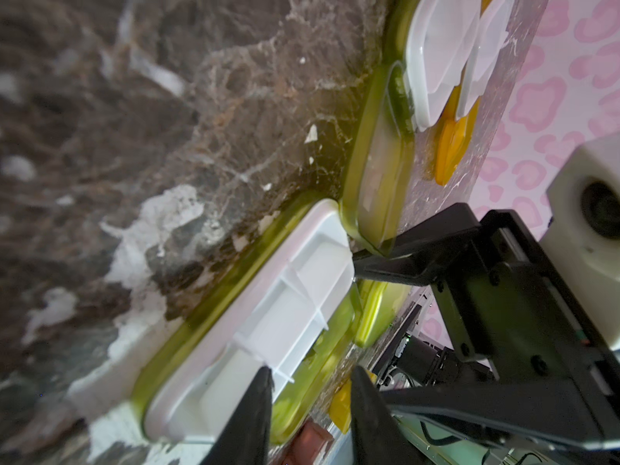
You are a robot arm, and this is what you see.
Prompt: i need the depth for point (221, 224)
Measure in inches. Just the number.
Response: 3.2

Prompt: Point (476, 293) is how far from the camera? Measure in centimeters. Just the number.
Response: 16.0

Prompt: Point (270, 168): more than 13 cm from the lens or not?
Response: no

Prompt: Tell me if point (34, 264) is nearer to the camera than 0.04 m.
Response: no

